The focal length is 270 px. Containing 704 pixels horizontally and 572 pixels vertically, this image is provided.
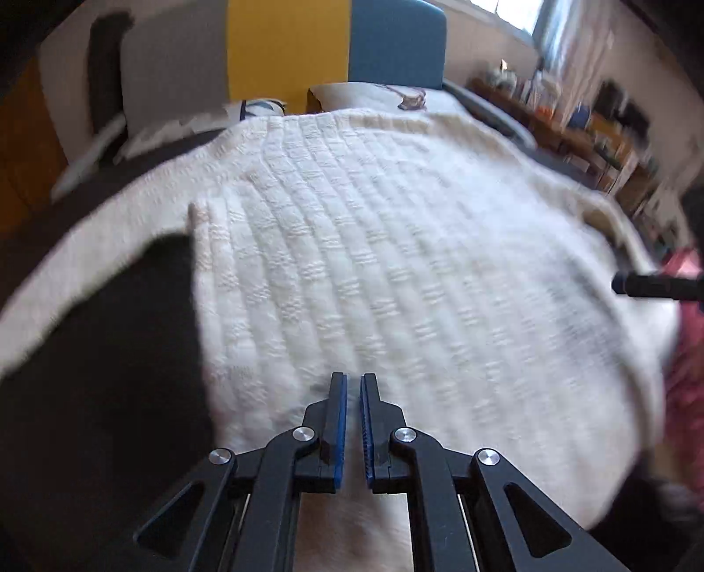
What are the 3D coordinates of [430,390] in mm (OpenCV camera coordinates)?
(46, 49, 149)

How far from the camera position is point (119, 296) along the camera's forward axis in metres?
0.153

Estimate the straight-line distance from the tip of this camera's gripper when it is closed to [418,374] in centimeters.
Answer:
4.7

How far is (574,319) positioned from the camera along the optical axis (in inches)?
7.11

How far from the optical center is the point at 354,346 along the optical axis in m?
0.157

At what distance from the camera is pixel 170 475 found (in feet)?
0.335

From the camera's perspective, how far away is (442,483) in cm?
6.4

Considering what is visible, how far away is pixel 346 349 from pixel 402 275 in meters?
0.069

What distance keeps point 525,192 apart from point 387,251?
228 millimetres

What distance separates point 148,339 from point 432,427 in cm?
18.5

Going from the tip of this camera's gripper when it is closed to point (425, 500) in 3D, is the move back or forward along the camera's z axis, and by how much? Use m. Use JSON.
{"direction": "back", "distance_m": 0.072}

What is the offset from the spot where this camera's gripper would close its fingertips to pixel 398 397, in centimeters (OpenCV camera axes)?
(2.6, 1.5, 1.2)

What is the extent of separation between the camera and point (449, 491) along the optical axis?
0.198 ft

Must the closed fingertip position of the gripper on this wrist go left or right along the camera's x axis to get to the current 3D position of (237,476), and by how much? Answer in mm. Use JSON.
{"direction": "left", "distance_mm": 35}

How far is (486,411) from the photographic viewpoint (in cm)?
14.3

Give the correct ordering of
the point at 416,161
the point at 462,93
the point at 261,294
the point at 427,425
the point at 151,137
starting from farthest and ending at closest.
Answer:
the point at 462,93
the point at 151,137
the point at 416,161
the point at 261,294
the point at 427,425

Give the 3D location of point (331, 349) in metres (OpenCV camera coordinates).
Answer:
(-0.011, 0.024, 0.154)

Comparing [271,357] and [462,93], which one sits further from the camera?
[462,93]

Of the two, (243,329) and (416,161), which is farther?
(416,161)

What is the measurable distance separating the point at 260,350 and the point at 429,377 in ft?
0.328

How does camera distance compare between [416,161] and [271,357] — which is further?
[416,161]

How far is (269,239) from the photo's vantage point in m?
0.188

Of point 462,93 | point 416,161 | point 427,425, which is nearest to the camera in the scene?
point 427,425

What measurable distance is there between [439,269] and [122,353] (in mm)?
237

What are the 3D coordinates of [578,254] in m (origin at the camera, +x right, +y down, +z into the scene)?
(0.249, -0.058, 0.215)

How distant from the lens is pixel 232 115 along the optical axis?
0.507m

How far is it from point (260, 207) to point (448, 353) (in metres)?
0.179
